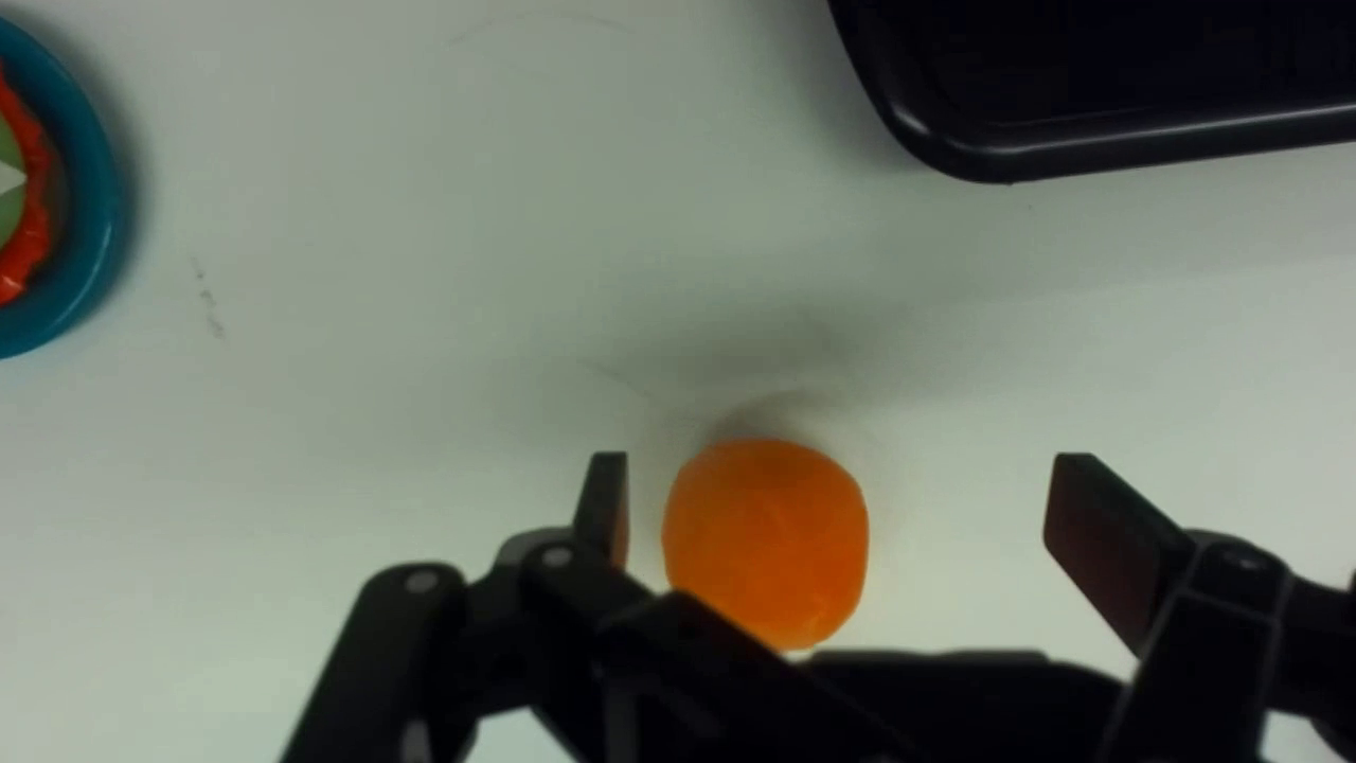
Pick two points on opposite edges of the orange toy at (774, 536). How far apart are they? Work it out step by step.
Real size ≈ 5.6 cm
Edge pixels: (678, 477), (860, 589)
Apparent size = √((860 - 678)² + (589 - 477)²) = 214 px
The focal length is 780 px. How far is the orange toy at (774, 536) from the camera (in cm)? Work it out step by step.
Depth = focal length × real size / apparent size = 780 × 5.6 / 214 = 20.4 cm
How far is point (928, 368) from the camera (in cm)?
23.2
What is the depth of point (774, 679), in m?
0.08
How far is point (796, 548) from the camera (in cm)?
19.5
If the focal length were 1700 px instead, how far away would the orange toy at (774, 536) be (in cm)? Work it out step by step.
Depth = focal length × real size / apparent size = 1700 × 5.6 / 214 = 44.5 cm
